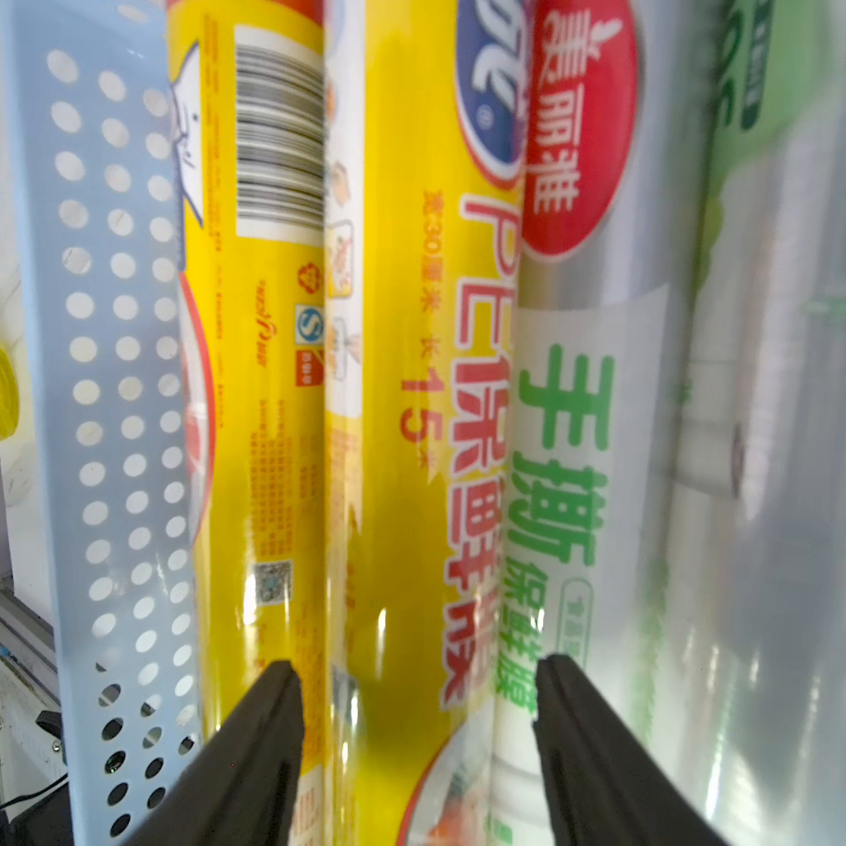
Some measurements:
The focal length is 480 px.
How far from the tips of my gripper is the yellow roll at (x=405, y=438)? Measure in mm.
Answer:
46 mm
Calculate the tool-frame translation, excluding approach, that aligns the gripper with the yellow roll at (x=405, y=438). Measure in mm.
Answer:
left: 3 mm, up: 42 mm
